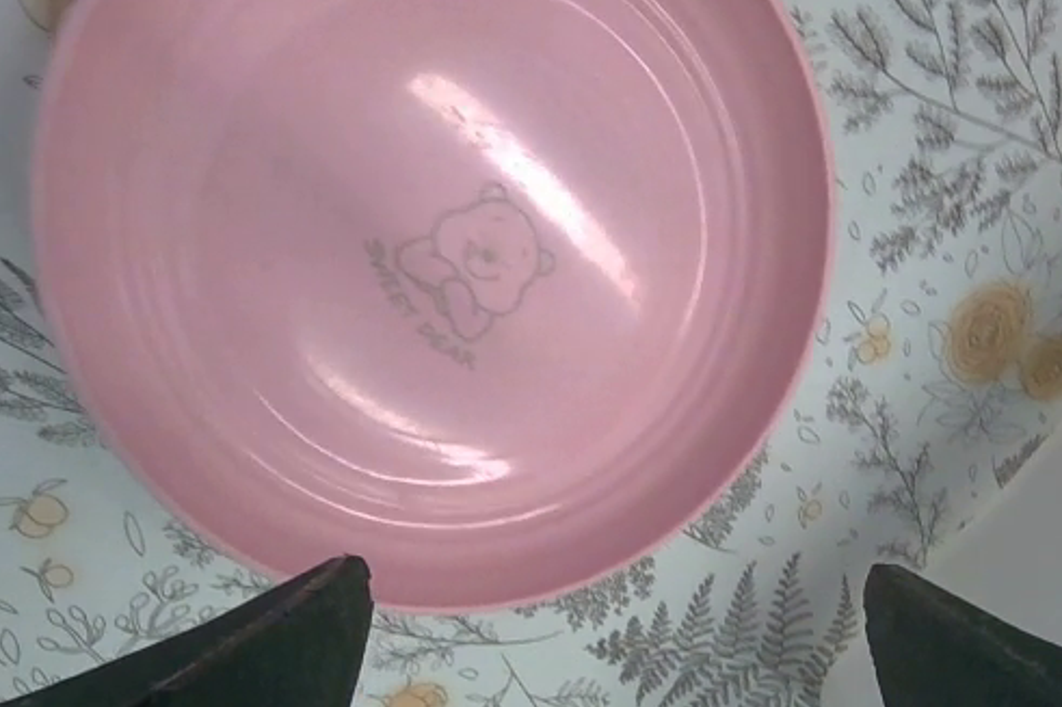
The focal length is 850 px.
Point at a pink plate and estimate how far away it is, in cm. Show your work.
Location: (435, 243)
Opposite edges: (42, 281), (825, 281)
Span in the image = 825 − 42 = 783 px
Actual span ≈ 19.6 cm
Depth = focal length × actual span ÷ span in the image = 850 × 19.6 ÷ 783 = 21.3 cm
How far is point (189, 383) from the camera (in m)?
0.221
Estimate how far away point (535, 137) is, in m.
0.225
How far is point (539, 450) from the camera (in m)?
0.264
